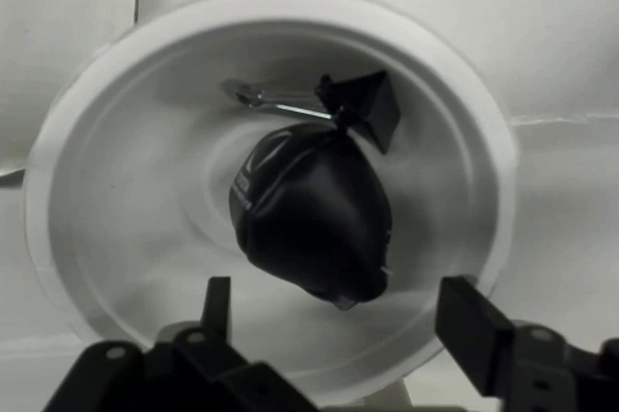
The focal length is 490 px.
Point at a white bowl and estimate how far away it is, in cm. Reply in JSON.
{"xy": [146, 140], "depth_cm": 17.0}
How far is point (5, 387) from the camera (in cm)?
27.0
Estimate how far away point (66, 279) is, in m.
0.166
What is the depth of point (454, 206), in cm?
17.0
